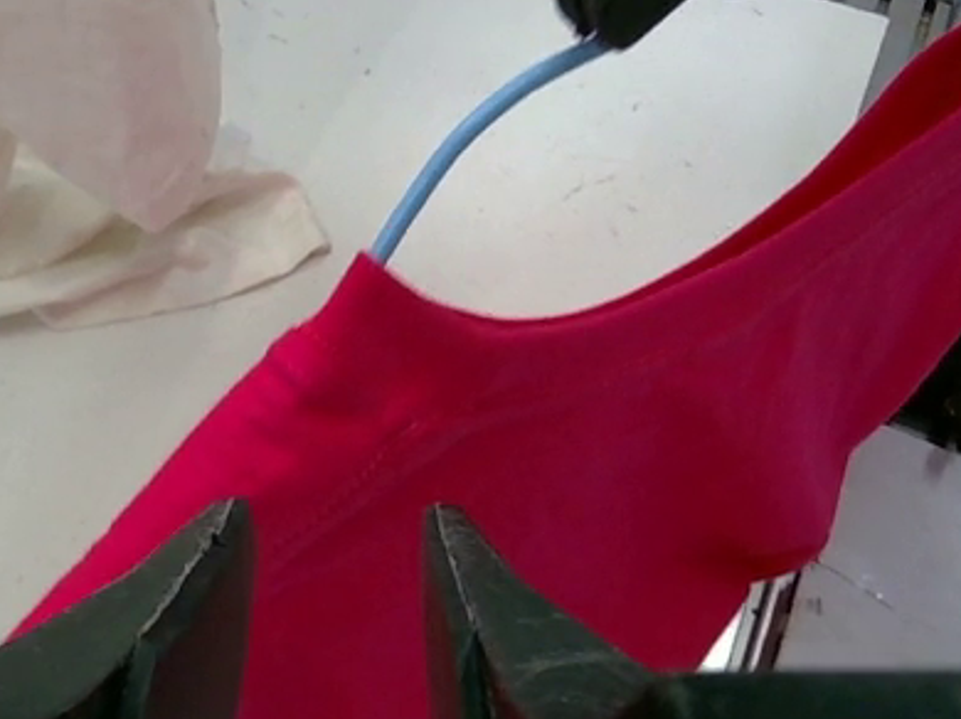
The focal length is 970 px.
**How far laterally do the gripper fingers have to travel to be aligned with the red cloth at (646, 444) in centimeters?**
7.9 cm right

**With 10 cm more along my pointing direction, would I still be short of the red cloth? Return a boolean.**
False

